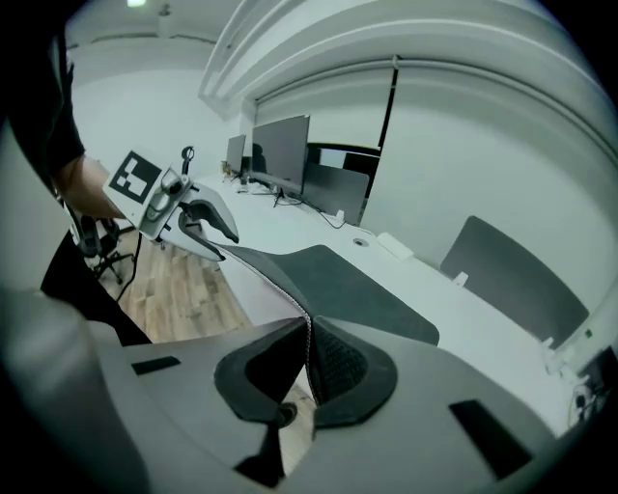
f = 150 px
please estimate depth for the thin mat at x=337, y=286
No need to be exact.
Answer:
36 centimetres
Please report the distance between the lens and the surface at x=407, y=187. No need to be exact.
Answer:
69 centimetres
Judging by depth only, is the surface at x=357, y=329 nearer to the viewer than the surface at x=255, y=128?
Answer:
yes
